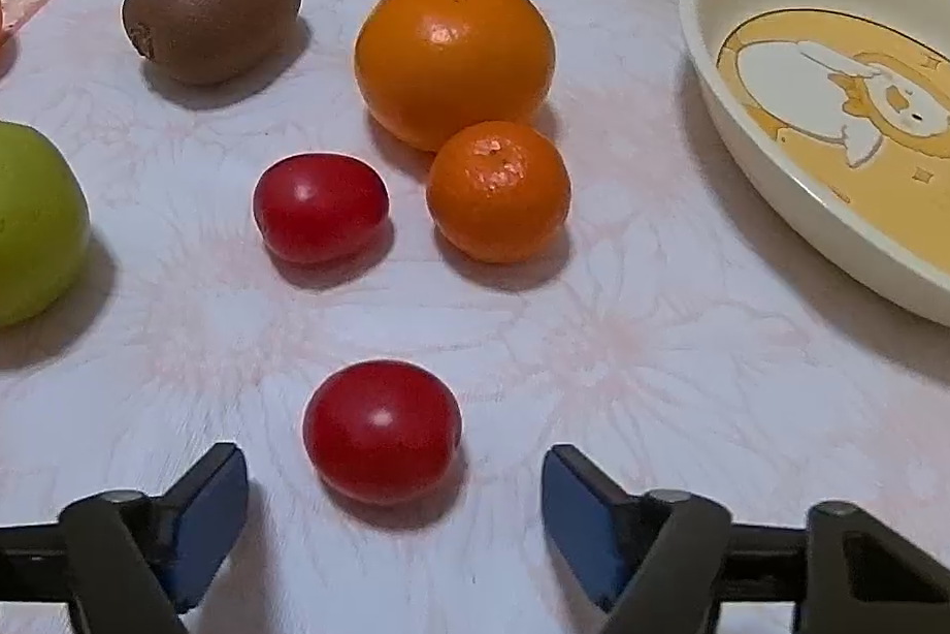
how wide would u say the red tomato near column 382, row 433 is
~3 cm
